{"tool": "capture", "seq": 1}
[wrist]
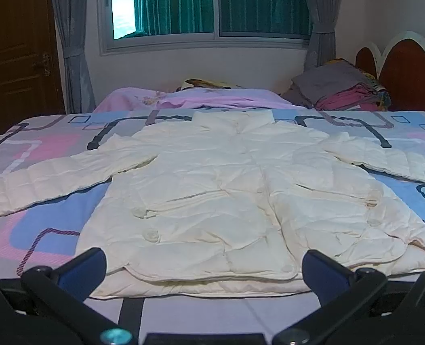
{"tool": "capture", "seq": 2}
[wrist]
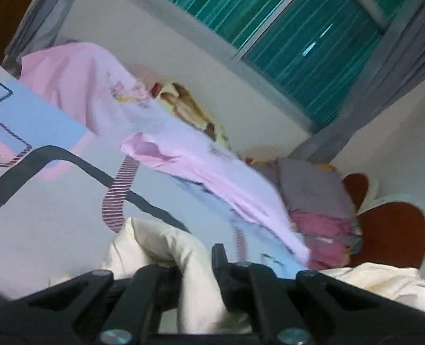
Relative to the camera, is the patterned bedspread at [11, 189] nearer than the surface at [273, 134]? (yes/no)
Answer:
yes
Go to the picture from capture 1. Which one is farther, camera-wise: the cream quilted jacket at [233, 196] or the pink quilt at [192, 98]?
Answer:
pink quilt
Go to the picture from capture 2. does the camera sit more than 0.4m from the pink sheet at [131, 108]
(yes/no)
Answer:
yes
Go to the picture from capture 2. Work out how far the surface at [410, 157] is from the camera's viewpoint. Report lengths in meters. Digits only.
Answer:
1.62
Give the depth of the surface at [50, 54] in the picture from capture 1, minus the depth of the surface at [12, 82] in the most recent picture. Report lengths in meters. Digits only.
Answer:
1.48
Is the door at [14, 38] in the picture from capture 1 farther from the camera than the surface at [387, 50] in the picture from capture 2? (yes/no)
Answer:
yes
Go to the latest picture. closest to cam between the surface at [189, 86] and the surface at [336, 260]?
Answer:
surface at [336, 260]
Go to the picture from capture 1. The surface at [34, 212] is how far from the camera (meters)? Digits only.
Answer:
0.44
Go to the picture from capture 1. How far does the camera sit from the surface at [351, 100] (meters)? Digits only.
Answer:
1.56
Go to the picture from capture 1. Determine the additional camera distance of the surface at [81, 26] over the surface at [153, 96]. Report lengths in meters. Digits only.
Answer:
0.33
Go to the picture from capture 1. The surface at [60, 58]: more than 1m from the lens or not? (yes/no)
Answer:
yes
